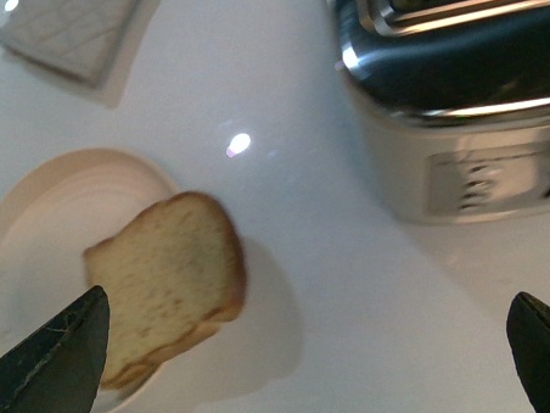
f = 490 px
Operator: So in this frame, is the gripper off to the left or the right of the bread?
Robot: Right.
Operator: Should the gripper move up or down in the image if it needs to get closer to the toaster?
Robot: Up.
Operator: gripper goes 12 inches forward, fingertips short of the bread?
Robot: No.
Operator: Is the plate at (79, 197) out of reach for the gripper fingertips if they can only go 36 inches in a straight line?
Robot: No.
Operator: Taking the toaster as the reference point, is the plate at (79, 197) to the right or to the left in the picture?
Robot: Left.
